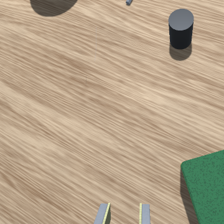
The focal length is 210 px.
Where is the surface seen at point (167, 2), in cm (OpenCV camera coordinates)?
(5.5, -10.7, 20.3)

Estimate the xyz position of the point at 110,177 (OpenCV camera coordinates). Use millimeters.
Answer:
(-1, 55, 180)

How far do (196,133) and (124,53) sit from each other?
3.93 inches

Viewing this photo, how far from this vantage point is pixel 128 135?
18.4 cm

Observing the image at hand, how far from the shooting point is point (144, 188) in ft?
0.557

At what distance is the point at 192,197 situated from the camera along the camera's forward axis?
0.122m

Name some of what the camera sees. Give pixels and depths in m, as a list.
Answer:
- cap (180,28): 0.161 m

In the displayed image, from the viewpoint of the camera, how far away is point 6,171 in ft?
0.692

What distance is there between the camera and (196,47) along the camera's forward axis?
18.4 centimetres

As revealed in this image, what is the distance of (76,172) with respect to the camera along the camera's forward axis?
0.190 meters

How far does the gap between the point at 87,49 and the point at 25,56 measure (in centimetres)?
6.9

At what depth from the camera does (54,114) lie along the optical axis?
21.0 centimetres

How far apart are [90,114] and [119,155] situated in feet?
0.153

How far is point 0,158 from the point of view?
216 mm

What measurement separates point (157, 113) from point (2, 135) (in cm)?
15.2
